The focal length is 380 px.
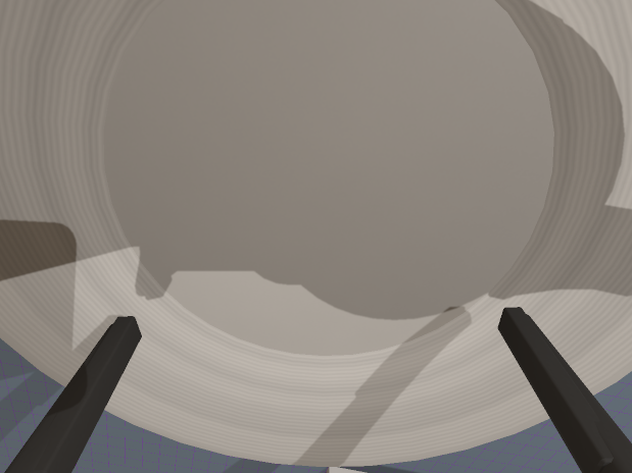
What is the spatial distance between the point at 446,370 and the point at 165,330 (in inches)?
3.91

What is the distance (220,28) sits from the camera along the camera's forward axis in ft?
0.28

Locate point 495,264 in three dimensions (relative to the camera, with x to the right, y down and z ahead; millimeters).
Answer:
(56, 9, 117)

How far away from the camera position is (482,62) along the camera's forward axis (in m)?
0.09

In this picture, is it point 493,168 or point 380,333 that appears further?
point 380,333

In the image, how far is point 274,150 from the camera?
100mm

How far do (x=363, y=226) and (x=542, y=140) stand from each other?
5.1cm

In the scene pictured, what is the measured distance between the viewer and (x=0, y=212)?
3.96 inches

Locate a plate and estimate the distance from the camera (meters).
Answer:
(317, 207), 0.108 meters

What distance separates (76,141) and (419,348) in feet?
0.41

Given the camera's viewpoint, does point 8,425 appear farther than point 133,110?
Yes

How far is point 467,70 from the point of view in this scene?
8.9cm

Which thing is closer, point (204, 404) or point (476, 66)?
point (476, 66)

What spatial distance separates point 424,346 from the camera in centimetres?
13.3

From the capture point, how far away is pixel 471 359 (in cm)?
13.0

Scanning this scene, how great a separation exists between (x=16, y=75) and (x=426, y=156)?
3.92 inches

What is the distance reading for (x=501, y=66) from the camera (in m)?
0.09

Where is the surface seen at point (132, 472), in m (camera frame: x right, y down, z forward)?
(-0.094, 0.121, 0.192)
